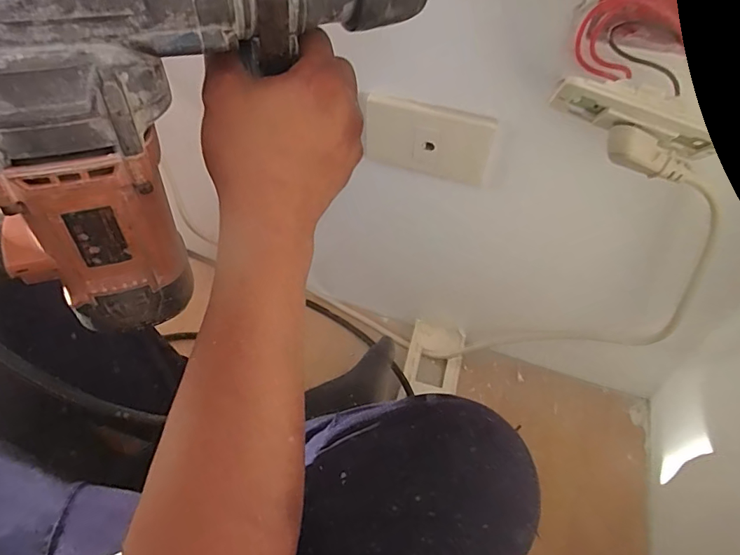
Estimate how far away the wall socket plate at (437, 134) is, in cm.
44.2
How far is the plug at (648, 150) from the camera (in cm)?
31.0
